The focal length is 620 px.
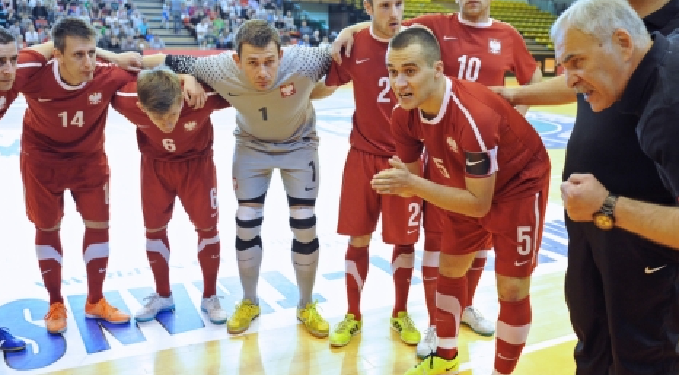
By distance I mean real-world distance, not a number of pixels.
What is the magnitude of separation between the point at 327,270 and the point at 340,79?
1.92 meters

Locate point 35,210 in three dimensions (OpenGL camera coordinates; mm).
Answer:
(-2165, -166, -4374)

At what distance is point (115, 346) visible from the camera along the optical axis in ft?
13.6

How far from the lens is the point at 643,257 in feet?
8.67

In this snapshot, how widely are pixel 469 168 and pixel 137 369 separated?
242 cm

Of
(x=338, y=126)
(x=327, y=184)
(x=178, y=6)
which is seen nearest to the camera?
(x=327, y=184)

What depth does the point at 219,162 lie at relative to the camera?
9.45m

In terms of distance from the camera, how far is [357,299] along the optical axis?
4.44 metres

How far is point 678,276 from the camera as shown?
2725mm

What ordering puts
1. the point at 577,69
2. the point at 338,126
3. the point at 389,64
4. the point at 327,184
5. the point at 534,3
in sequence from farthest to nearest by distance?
the point at 534,3, the point at 338,126, the point at 327,184, the point at 389,64, the point at 577,69

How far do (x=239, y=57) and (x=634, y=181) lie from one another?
8.16 feet

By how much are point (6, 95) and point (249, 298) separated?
7.03 feet

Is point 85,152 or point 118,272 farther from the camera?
point 118,272

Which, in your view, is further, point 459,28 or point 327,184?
point 327,184

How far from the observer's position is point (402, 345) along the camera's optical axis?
429 centimetres

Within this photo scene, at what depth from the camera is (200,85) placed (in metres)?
4.16

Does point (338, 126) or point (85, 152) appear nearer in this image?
point (85, 152)

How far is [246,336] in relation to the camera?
436 centimetres

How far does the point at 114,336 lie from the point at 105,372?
500mm

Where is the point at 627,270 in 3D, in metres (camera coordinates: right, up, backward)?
(1.23, -0.35, -2.69)

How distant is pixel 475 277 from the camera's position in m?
4.41

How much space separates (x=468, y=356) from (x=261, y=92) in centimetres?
224

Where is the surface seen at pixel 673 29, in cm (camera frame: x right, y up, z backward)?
(143, 67, -274)
